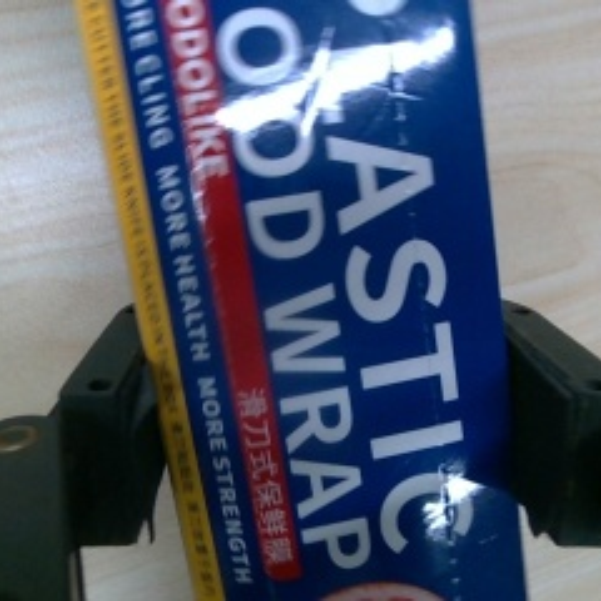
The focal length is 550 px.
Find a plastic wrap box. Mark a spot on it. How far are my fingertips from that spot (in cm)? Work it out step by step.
Where the fingertips would meet: at (314, 336), depth: about 11.4 cm
Plastic wrap box: at (314, 274), depth: about 7.6 cm
Ahead = object depth - fingertip depth = 7.6 - 11.4 = -3.8 cm
Right of the fingertips: about -0.3 cm
Down from the fingertips: about -1.1 cm
Straight-line distance = sqrt(ahead^2 + right^2 + down^2) = sqrt((-3.8)^2 + (-0.3)^2 + (-1.1)^2) = 4.0 cm
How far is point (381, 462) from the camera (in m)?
0.081
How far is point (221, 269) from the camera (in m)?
0.075
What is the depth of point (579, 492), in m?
0.072
